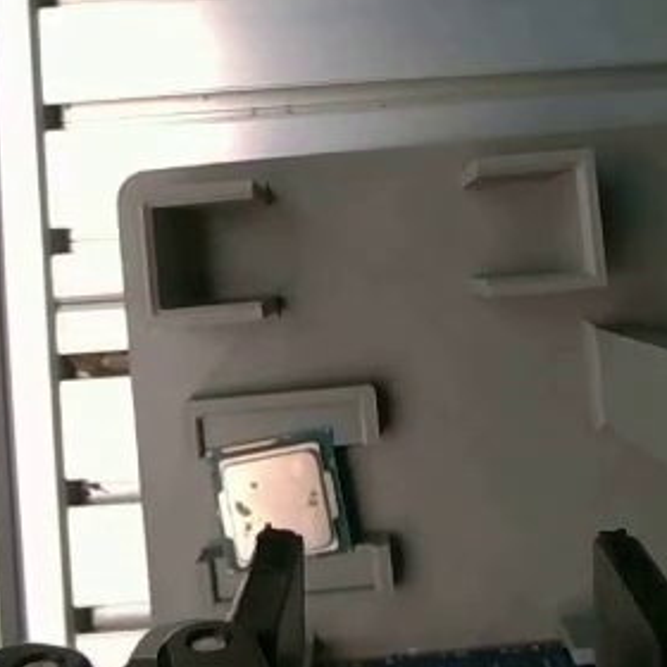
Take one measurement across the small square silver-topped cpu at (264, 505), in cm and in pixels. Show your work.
Physical size ~ 3.5 cm
Edges: (219, 512), (337, 494)
Size in pixels = sqrt((337 - 219)**2 + (512 - 494)**2) = 119 px
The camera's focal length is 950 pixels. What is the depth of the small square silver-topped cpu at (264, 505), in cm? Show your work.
Distance = focal length * physical size / size in pixels = 950 * 3.5 / 119 = 27.9 cm
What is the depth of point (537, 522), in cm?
28.9
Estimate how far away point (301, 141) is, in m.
0.30
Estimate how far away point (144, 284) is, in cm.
25.3
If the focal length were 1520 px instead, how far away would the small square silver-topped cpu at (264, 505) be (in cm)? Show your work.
Distance = focal length * physical size / size in pixels = 1520 * 3.5 / 119 = 44.7 cm
